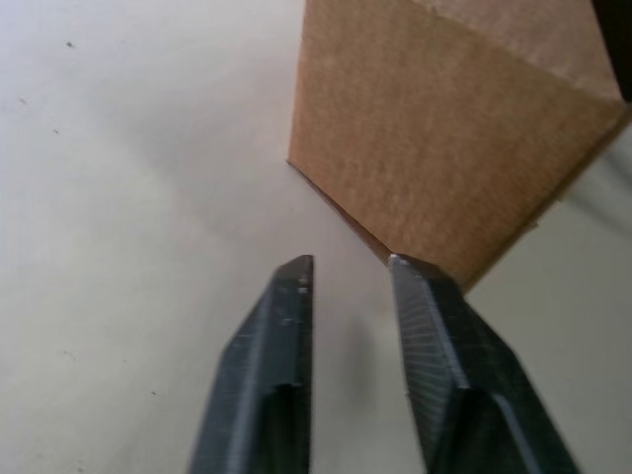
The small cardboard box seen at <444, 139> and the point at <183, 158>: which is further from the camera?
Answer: point at <183, 158>
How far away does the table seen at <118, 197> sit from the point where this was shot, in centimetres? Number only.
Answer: 11.3
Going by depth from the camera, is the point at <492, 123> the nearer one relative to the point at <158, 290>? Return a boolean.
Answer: True
